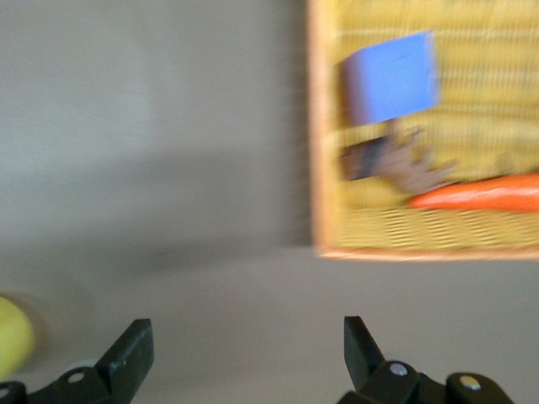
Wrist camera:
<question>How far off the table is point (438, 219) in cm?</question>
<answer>around 2.0 centimeters</answer>
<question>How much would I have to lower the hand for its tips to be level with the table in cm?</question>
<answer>around 19.9 centimeters</answer>
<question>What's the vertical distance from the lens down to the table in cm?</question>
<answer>around 34.7 centimeters</answer>
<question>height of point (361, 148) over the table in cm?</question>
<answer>around 2.1 centimeters</answer>
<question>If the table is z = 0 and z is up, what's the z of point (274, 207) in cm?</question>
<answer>around 0.0 centimeters</answer>
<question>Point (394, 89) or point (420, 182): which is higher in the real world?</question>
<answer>point (394, 89)</answer>
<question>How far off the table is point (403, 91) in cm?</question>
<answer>around 6.1 centimeters</answer>
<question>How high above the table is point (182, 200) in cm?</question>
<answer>around 0.0 centimeters</answer>
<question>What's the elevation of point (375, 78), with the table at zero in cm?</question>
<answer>around 6.3 centimeters</answer>
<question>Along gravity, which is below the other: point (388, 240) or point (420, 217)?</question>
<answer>point (420, 217)</answer>
